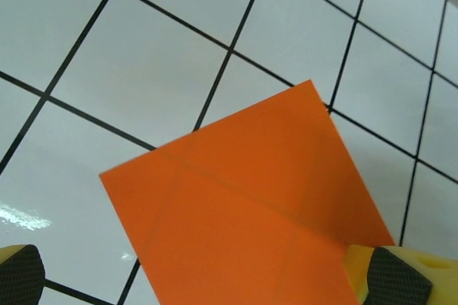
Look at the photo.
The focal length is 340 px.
end effector to the thin bright orange paper sheet at x=241, y=215 axial: 12 centimeters
the thin bright orange paper sheet at x=241, y=215 offset left or right: 3 centimeters to the right
